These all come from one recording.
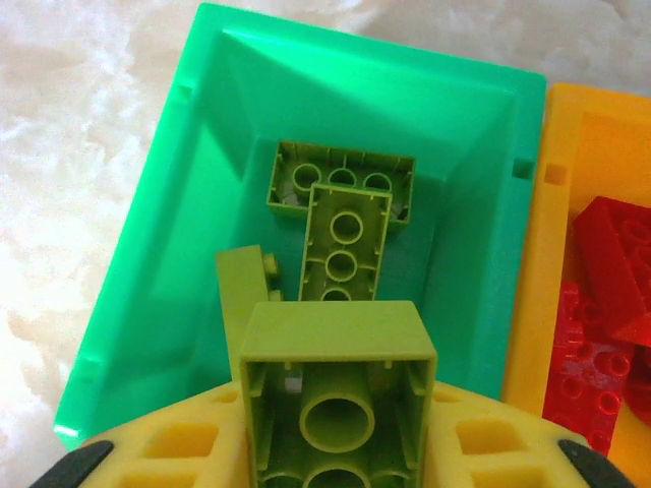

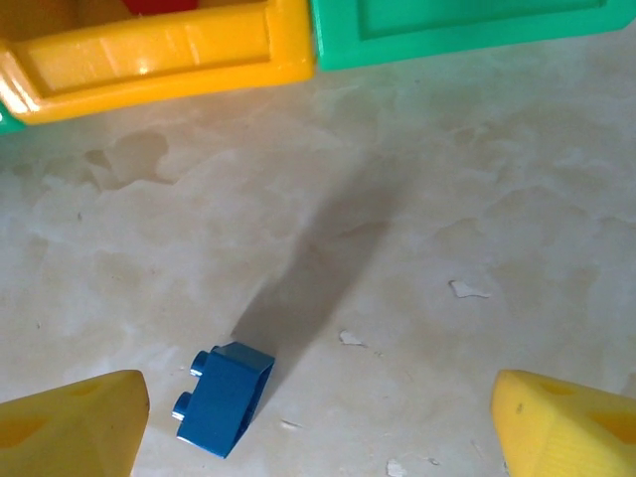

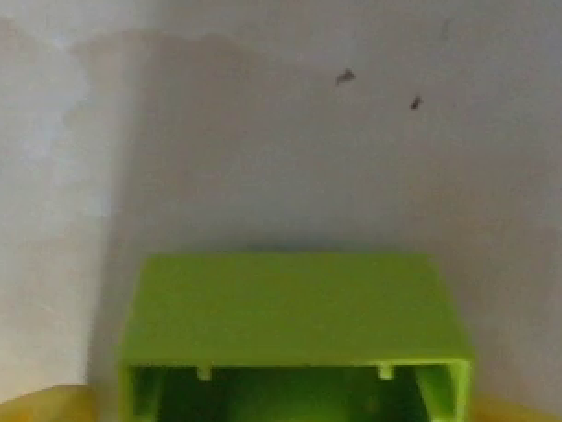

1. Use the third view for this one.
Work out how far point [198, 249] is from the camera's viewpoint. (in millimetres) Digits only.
86
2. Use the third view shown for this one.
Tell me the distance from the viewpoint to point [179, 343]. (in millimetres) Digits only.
69
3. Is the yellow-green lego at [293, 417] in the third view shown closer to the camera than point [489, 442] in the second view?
yes
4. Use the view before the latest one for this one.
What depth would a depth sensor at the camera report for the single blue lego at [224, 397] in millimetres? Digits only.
134
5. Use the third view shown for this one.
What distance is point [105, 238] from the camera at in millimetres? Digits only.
85
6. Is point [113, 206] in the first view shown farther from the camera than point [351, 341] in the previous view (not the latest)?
yes
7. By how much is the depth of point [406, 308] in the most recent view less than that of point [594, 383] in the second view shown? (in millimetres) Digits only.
81
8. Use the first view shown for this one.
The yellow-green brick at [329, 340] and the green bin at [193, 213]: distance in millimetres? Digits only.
92
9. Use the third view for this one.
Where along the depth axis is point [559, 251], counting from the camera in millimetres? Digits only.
88
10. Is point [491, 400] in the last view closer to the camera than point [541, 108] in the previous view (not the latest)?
yes
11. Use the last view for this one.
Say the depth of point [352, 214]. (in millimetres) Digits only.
85
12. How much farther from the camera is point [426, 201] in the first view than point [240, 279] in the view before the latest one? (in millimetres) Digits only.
29
